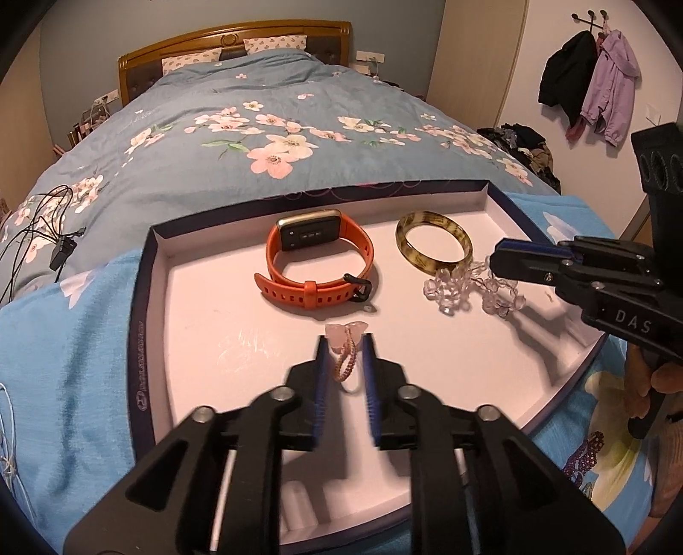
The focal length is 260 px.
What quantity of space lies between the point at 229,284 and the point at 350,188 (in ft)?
0.346

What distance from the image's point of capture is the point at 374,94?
0.908m

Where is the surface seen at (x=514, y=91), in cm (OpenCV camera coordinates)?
(115.6, -125.6, 117.0)

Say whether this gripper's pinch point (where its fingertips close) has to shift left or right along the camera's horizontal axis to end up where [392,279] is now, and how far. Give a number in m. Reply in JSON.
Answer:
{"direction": "right", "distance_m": 0.031}

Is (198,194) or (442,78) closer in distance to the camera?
(198,194)

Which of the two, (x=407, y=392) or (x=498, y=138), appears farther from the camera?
(x=498, y=138)

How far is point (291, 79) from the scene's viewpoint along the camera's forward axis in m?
1.089

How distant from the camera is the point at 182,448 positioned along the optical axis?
50mm

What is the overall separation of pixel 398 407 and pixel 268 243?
11.4 cm

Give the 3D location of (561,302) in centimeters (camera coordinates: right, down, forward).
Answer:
(19.0, 2.4, 17.1)

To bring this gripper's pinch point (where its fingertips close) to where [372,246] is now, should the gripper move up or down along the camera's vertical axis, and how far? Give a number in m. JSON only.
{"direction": "up", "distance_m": 0.052}

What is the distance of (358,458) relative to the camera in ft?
0.326

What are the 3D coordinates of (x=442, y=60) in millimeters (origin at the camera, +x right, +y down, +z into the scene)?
(873, -1917, 1629)

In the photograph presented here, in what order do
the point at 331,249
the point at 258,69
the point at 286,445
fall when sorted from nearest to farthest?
the point at 286,445 < the point at 331,249 < the point at 258,69

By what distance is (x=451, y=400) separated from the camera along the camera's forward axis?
120 mm

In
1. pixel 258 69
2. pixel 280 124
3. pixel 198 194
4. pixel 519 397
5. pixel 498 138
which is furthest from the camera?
pixel 498 138

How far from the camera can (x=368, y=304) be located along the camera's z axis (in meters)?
0.154

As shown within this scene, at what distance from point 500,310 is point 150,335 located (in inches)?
8.62

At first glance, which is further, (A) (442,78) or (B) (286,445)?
(A) (442,78)

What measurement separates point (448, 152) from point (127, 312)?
0.665 meters

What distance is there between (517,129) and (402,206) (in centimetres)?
164.2

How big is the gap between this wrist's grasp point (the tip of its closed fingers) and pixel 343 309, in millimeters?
25

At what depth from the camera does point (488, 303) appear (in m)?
0.162

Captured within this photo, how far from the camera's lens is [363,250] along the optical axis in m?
0.169

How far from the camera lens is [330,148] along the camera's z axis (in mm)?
425

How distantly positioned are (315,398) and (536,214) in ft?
1.060

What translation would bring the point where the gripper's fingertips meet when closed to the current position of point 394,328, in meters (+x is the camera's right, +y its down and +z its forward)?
(0.029, -0.005, 0.015)
